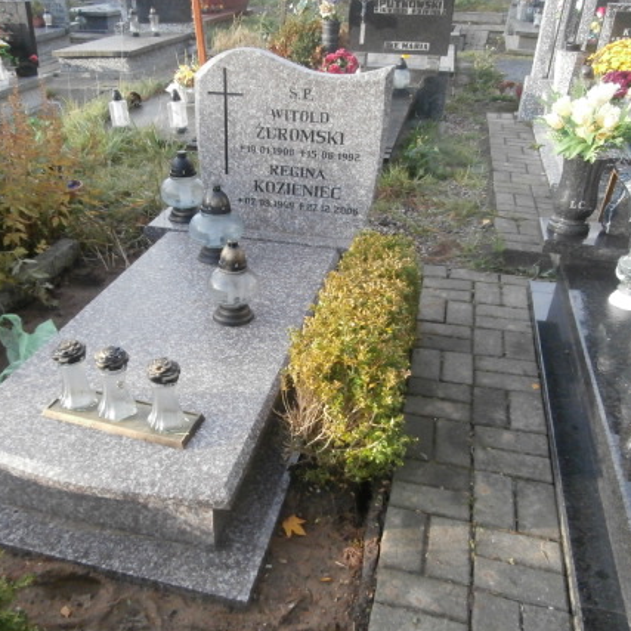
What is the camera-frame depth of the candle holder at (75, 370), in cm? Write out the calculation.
Opposite edges: (65, 340), (79, 410)
Actual size across the view: about 18.7 cm
Size in the image = sqrt((79 - 65)^2 + (410 - 340)^2) = 71 px
Focal length: about 660 px
Depth = focal length * actual size / size in the image = 660 * 18.7 / 71 = 173.8 cm
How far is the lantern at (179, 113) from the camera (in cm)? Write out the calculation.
Opposite edges: (175, 88), (180, 133)
Actual size across the view: about 26.0 cm
Size in the image = sqrt((180 - 175)^2 + (133 - 88)^2) = 45 px
Depth = focal length * actual size / size in the image = 660 * 26.0 / 45 = 381.3 cm
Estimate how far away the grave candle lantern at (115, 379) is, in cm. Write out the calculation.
Opposite edges: (113, 346), (118, 422)
Actual size across the view: about 18.5 cm
Size in the image = sqrt((118 - 113)^2 + (422 - 346)^2) = 76 px
Depth = focal length * actual size / size in the image = 660 * 18.5 / 76 = 160.7 cm
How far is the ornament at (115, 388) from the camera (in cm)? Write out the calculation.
Opposite edges: (108, 346), (119, 421)
Actual size across the view: about 18.6 cm
Size in the image = sqrt((119 - 108)^2 + (421 - 346)^2) = 76 px
Depth = focal length * actual size / size in the image = 660 * 18.6 / 76 = 161.5 cm
